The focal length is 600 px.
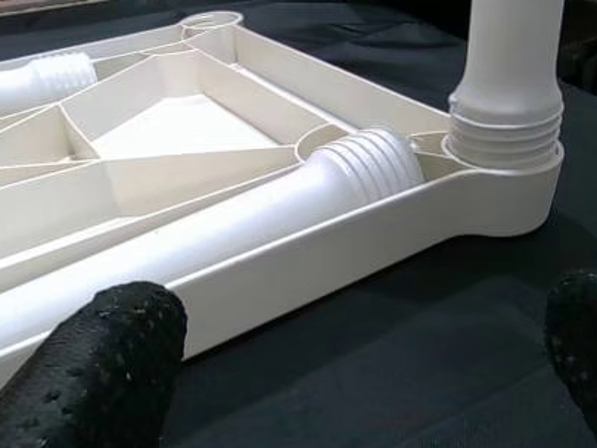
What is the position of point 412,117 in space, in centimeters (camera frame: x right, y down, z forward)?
(5.6, -5.2, 29.6)

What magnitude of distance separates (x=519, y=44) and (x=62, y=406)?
0.694ft

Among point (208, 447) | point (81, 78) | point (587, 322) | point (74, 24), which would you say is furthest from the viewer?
point (74, 24)

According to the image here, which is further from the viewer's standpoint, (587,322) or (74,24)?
(74,24)

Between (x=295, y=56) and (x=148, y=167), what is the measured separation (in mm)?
157

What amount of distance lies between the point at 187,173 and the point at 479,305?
0.465ft

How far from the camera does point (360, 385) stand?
198mm

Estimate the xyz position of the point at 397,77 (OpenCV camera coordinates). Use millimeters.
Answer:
(70, -102, 426)

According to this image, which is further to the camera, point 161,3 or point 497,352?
point 161,3

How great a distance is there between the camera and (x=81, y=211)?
287 mm

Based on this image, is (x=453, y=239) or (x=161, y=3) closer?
(x=453, y=239)

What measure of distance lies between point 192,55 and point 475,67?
0.797 feet

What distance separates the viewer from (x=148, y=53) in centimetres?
42.9

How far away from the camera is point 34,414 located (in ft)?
0.207

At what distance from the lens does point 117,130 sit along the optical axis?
39.8cm

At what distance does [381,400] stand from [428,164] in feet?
0.349

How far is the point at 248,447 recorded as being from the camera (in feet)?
0.595

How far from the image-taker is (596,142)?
1.089ft

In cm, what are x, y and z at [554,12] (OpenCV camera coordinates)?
(9.6, -7.9, 22.4)

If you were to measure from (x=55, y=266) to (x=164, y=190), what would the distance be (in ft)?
0.240

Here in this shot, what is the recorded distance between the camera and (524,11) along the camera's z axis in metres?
0.221

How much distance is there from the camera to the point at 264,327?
0.736ft

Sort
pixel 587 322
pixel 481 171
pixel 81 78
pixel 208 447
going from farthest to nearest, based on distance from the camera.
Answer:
pixel 81 78 > pixel 481 171 > pixel 208 447 > pixel 587 322
